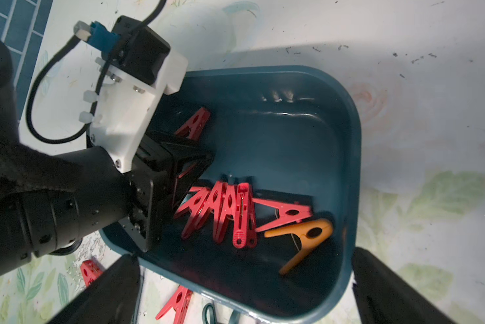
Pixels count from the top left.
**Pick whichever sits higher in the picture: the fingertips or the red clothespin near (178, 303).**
The fingertips.

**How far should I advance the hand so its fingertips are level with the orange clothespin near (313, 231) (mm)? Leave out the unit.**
71

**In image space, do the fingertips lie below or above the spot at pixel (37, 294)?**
Above.

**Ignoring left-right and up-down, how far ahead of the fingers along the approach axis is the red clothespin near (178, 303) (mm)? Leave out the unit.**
70

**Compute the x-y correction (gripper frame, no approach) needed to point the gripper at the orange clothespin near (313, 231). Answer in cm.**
6.2 right and 6.4 down

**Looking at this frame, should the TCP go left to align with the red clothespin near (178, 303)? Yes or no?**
Yes.

